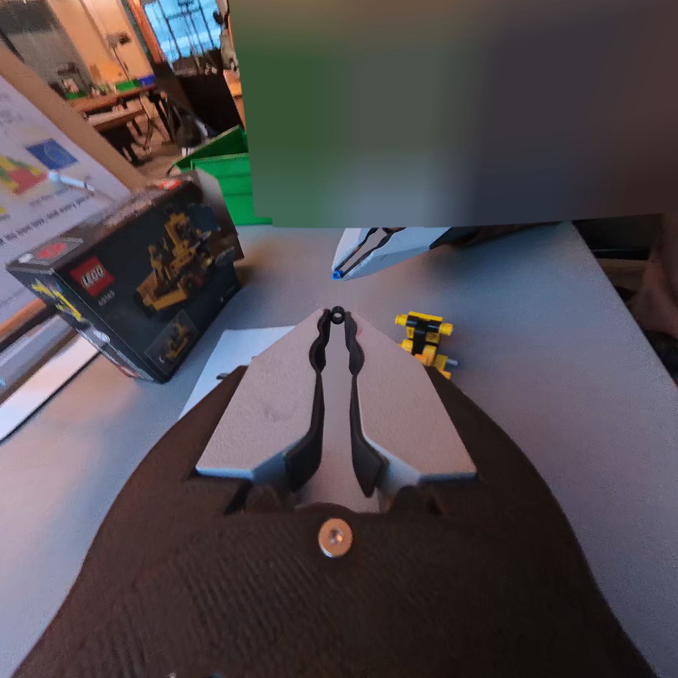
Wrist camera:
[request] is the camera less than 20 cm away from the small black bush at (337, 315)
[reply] yep
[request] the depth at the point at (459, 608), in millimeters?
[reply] 42 mm
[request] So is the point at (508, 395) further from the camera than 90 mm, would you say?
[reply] yep
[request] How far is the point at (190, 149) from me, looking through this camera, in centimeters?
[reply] 280.9 cm
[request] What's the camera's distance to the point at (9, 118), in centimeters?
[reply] 24.8 cm
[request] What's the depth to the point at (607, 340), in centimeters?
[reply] 21.6 cm
